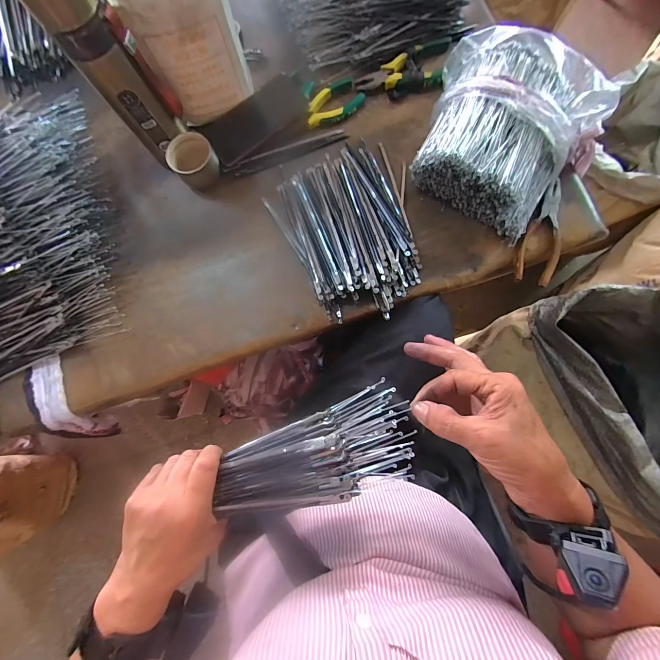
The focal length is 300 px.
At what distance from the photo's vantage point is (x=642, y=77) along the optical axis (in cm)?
67.1

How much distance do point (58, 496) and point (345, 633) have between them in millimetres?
1210

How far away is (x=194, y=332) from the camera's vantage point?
435mm

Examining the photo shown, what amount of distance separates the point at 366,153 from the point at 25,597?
1.702 metres

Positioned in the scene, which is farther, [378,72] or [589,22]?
[589,22]

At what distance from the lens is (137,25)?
0.345 meters

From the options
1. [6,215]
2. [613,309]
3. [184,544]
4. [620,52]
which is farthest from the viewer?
[620,52]

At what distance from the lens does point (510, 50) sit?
14.48 inches

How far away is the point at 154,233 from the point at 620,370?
0.954 meters

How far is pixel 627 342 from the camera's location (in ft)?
2.010

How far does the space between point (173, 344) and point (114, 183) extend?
0.284 metres

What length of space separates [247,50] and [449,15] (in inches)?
12.79

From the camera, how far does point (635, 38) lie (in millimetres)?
1210

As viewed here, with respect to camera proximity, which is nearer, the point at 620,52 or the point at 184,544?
the point at 184,544

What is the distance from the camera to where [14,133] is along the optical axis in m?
0.391

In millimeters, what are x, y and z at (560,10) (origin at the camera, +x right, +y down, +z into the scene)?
(562, -780, 743)

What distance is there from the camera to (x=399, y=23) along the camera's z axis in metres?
0.451

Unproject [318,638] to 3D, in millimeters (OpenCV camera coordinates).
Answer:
(-8, 215, 211)

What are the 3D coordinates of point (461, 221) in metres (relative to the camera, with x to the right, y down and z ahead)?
(0.186, -0.153, 0.429)

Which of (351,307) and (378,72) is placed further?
(378,72)

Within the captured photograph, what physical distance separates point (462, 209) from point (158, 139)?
0.435 m

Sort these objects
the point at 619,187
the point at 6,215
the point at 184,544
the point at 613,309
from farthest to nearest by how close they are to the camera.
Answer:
1. the point at 619,187
2. the point at 613,309
3. the point at 6,215
4. the point at 184,544

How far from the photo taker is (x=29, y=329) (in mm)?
411
